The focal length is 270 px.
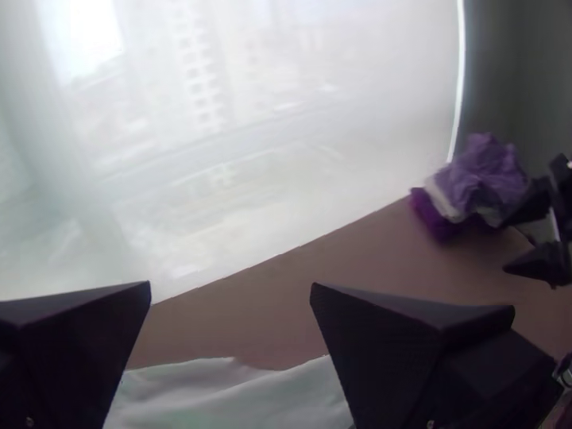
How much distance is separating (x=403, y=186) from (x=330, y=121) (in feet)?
1.463

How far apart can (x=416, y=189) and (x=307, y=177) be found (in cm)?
31.8

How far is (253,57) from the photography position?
0.562 metres

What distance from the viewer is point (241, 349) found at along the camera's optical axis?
1.402ft

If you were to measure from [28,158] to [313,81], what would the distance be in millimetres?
718

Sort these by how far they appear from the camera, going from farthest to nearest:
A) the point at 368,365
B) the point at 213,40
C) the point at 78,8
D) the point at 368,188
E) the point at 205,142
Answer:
the point at 368,188 → the point at 205,142 → the point at 213,40 → the point at 78,8 → the point at 368,365

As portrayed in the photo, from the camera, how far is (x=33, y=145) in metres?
0.379

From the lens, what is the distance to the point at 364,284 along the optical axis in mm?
520

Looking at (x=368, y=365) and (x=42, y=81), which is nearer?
(x=368, y=365)

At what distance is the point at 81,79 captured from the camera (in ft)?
1.253

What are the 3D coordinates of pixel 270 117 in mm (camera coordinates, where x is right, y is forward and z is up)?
(-32, 663, 245)

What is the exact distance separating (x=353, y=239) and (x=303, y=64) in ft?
1.462

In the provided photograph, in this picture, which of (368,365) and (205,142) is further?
(205,142)

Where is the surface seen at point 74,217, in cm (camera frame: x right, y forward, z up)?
(-50.5, 51.6, -0.5)

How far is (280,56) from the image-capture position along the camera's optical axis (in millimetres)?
590

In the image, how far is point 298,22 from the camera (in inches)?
21.91

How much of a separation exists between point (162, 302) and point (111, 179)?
30.8 cm

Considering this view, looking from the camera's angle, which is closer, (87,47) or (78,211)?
(87,47)

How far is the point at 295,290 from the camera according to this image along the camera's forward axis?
521 millimetres

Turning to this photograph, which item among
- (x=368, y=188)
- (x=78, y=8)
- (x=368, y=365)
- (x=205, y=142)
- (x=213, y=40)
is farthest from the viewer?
(x=368, y=188)

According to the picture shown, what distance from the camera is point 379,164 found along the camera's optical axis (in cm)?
90.5

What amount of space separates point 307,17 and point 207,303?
70.2 centimetres

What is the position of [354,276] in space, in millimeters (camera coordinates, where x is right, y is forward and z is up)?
(143, 537, -124)
